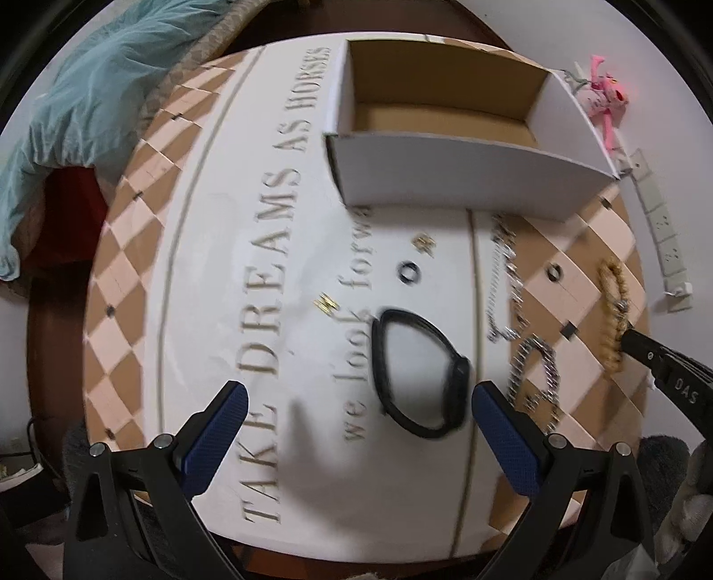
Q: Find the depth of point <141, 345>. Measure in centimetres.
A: About 16.9 cm from the camera.
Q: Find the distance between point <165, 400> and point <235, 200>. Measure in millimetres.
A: ~164 mm
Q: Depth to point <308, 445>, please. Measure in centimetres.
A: Approximately 15.1 cm.
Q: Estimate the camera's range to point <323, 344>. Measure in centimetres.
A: Point <323, 344> sits about 16.3 cm away.
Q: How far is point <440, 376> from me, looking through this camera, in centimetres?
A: Its depth is about 15.5 cm.
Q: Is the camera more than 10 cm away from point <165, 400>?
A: Yes
